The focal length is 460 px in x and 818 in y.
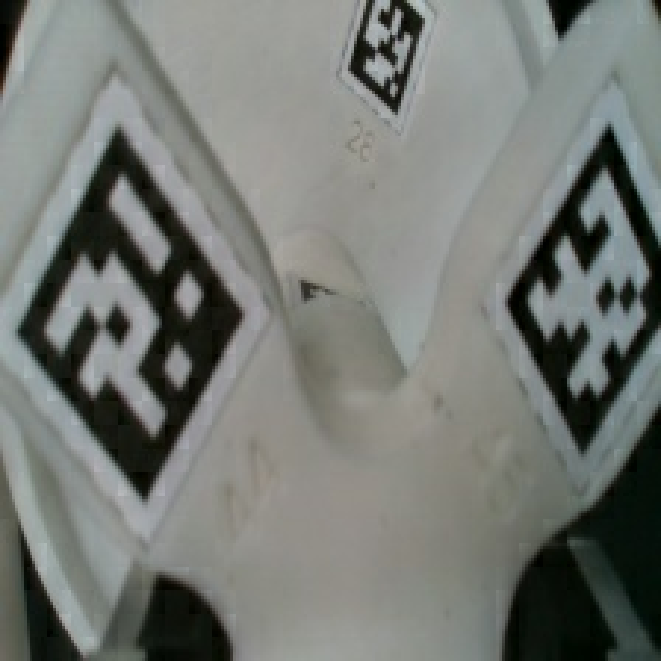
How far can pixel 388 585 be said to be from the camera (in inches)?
2.78

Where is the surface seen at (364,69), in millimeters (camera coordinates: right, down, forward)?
(10, -51, 164)

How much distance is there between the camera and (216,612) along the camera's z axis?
0.067 metres

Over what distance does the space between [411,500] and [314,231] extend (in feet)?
0.353

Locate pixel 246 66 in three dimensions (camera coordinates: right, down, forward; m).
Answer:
(-0.030, -0.049, 0.156)

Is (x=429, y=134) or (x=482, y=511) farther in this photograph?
(x=429, y=134)

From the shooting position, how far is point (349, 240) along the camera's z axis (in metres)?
0.172

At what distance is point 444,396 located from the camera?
6.4 cm

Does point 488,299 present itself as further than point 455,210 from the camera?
No

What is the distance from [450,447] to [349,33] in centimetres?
11.6

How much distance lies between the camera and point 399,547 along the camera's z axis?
0.229 feet

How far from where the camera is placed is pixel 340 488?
0.067 meters

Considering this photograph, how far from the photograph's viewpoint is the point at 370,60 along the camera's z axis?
163mm

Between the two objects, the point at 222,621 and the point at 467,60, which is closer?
the point at 222,621

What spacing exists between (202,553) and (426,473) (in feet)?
0.106

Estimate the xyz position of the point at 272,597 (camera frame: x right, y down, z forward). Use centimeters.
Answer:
(-0.9, 2.2, 6.8)

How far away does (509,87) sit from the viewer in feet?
0.563

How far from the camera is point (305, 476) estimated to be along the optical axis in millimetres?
65

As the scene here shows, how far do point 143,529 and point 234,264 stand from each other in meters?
0.024

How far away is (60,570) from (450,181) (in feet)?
0.523
